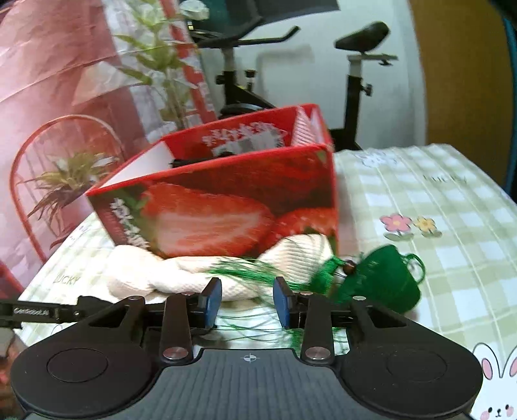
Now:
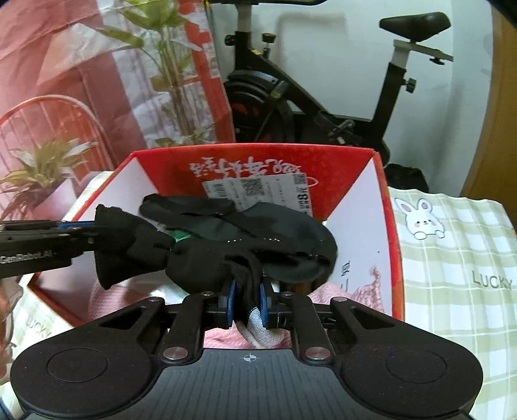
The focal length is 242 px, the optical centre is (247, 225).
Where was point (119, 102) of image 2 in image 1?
[136, 128]
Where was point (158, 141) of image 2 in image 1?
hidden
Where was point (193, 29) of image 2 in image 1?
[190, 71]
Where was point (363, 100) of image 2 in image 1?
[333, 114]
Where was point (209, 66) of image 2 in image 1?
[204, 101]
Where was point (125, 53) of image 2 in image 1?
[139, 88]
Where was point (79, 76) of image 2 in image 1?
[105, 103]
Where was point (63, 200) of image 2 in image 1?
hidden
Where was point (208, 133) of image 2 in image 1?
hidden
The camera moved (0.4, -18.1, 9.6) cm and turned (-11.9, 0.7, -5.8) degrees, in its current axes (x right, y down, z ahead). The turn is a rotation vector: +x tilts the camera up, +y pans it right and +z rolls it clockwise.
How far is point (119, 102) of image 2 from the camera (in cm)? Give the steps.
In image 1: (136, 128)
Lens distortion: too large to triangulate
Depth ≈ 54.7 cm
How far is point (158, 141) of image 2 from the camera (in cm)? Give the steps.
In image 1: hidden, so can't triangulate
Depth ≈ 71.4 cm
